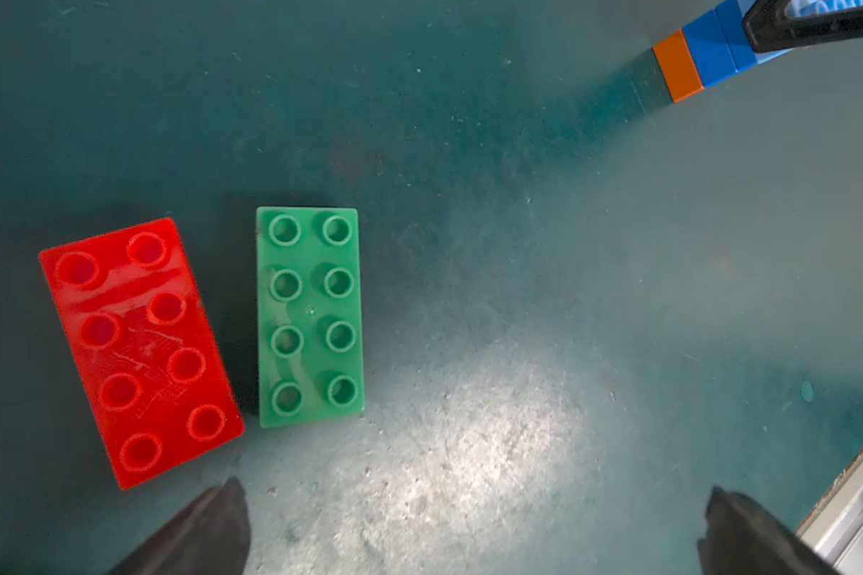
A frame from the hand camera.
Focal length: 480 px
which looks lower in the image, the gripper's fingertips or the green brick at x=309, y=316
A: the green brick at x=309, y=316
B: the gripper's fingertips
B
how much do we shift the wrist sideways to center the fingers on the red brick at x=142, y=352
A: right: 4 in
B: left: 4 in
B
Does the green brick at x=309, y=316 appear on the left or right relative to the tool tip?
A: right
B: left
B
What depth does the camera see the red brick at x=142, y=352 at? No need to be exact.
5 in
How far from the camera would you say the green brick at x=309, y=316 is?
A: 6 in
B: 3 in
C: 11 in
A
